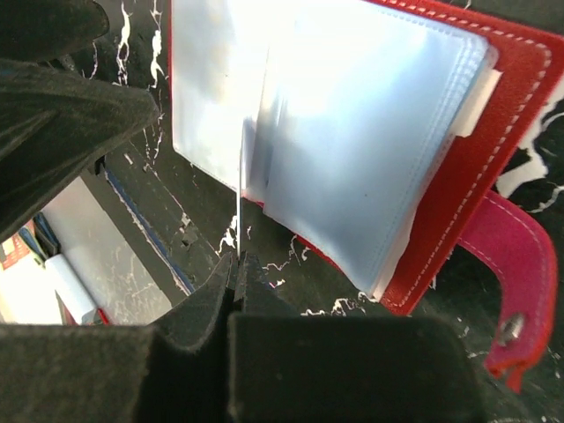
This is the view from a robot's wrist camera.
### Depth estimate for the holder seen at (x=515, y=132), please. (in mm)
103 mm.

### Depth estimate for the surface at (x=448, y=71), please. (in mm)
103 mm.

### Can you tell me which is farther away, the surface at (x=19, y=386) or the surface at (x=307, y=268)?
The surface at (x=307, y=268).

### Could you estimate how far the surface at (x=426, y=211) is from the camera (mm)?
126 mm.

